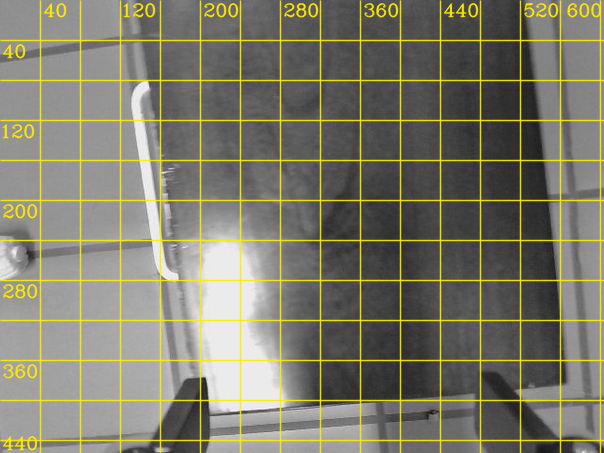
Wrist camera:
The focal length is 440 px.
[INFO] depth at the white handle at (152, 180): 38.4 centimetres.
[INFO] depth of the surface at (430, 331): 30.1 centimetres.
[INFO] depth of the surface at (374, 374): 30.5 centimetres.
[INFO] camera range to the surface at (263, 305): 30.6 centimetres.
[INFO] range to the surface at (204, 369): 31.0 centimetres.
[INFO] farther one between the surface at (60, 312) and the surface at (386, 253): The surface at (60, 312).
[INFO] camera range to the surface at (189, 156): 30.2 centimetres.
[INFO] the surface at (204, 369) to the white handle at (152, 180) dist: 17.1 centimetres.
